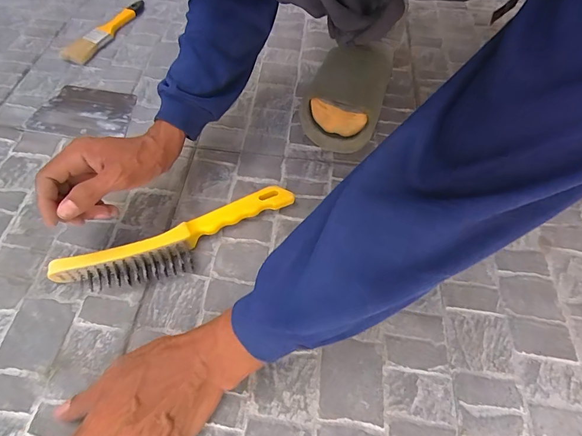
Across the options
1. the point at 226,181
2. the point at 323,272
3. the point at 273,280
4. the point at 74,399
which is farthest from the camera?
the point at 226,181

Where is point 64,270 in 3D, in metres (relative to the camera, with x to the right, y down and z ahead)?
(-0.219, 0.050, 0.348)

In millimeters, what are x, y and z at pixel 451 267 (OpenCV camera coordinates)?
(84, 25, 201)

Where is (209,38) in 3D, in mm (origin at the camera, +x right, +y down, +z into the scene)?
(-88, -193, 382)

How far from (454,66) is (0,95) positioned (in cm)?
69.3

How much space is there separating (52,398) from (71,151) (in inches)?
8.55

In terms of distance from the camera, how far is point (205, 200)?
0.441 metres

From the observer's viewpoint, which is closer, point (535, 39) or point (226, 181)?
point (535, 39)

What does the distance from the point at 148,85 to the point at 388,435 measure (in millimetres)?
532

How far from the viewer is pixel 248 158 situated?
478 millimetres

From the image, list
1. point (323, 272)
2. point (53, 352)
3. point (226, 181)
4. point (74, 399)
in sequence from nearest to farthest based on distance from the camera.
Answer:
point (323, 272) → point (74, 399) → point (53, 352) → point (226, 181)

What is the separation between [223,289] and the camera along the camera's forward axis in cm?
38.2

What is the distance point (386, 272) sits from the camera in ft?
0.709

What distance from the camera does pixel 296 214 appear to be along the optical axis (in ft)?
1.433

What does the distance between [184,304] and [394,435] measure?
22.0 centimetres

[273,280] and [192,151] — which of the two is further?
[192,151]

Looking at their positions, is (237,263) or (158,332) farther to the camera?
(237,263)

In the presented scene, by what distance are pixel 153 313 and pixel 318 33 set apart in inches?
20.76

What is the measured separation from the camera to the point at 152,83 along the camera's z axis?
0.546 meters

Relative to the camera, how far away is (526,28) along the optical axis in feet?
0.522

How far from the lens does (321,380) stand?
13.42 inches

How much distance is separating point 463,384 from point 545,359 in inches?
3.36

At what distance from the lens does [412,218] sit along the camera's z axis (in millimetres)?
197
